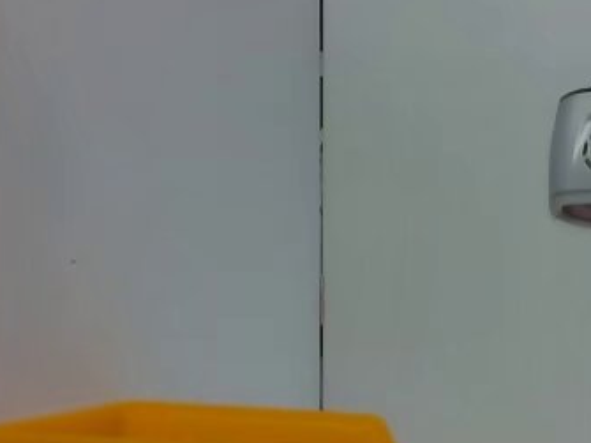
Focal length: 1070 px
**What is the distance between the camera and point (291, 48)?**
Maybe 898 mm.

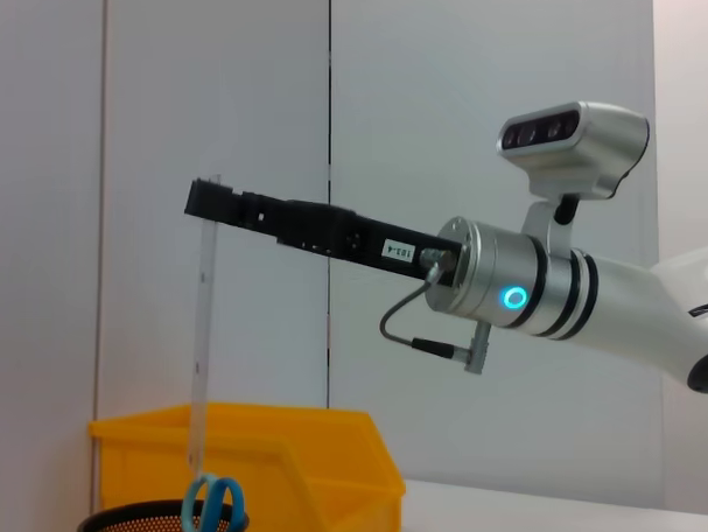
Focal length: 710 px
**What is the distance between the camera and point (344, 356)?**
Maybe 928 mm.

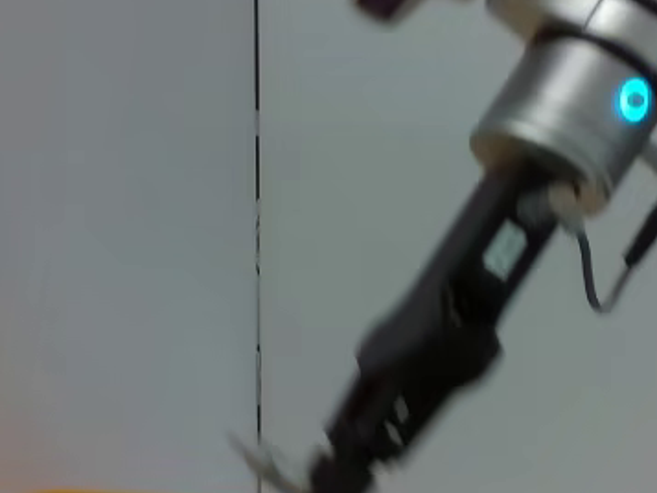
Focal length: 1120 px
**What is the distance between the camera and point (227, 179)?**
Maybe 905 mm.

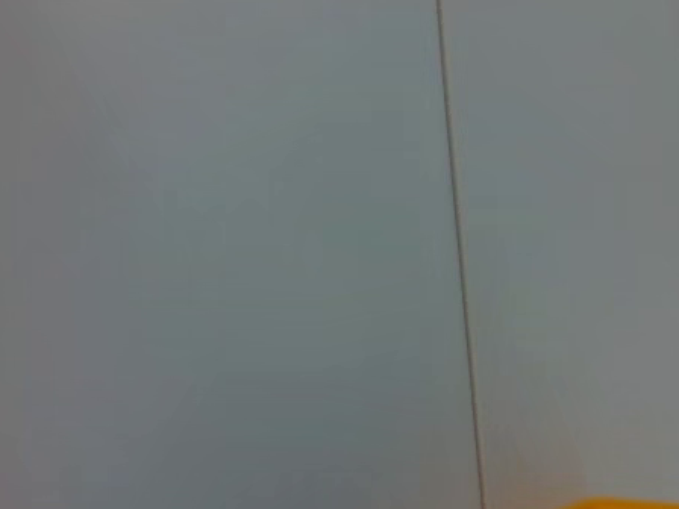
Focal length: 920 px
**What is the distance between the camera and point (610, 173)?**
Maybe 752 mm.

